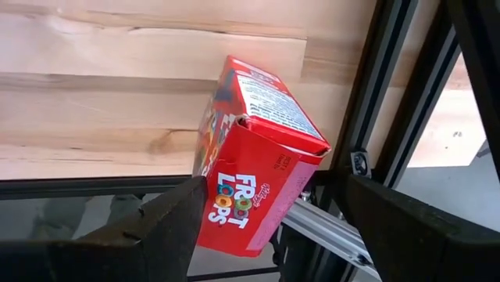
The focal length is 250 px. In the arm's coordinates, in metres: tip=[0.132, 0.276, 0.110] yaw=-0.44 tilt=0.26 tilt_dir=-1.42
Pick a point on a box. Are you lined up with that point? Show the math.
Box: at (262, 147)
Spot straight below the gripper: (277, 184)
Gap right in the picture ≈ -0.007 m
Gap up in the picture ≈ 0.019 m
Picture right, in the arm's axes = (cos(yaw), sin(yaw)) = (cos(-0.44), sin(-0.44)) = (0.905, -0.426)
Picture up, in the arm's axes = (-sin(yaw), cos(yaw)) = (0.426, 0.905)
Move = gap right × picture right + gap up × picture up = -0.007 × (0.905, -0.426) + 0.019 × (0.426, 0.905) = (0.002, 0.020) m
New position = tip + move = (0.132, 0.276) + (0.002, 0.020) = (0.134, 0.296) m
Distance to move = √(0.002² + 0.020²) = 0.02010 m
Lined up (within 0.02 m)? 0.02010 ≥ 0.02, so no
